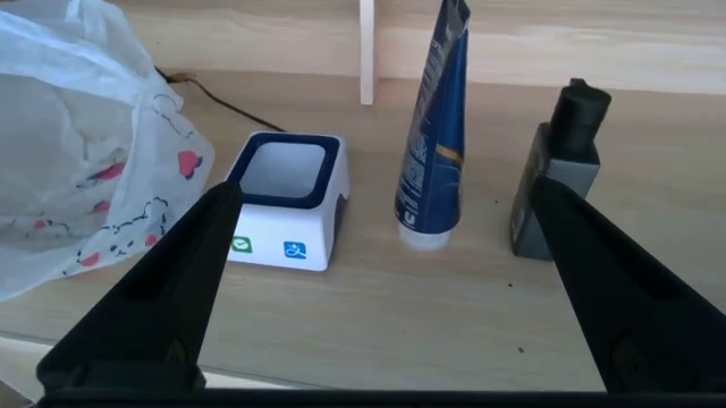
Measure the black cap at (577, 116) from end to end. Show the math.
Actual size ≈ 4.6 cm
Edge pixels: (564, 153), (589, 87)
Size in the image = √((589 − 564)² + (153 − 87)²) = 71 px
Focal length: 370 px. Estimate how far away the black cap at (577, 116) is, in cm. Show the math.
Distance = focal length × actual size ÷ size in the image = 370 × 4.6 ÷ 71 = 24.0 cm
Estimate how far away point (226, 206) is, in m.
0.105
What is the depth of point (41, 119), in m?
0.421
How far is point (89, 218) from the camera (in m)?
0.342
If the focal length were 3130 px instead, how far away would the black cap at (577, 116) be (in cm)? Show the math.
Distance = focal length × actual size ÷ size in the image = 3130 × 4.6 ÷ 71 = 202.8 cm
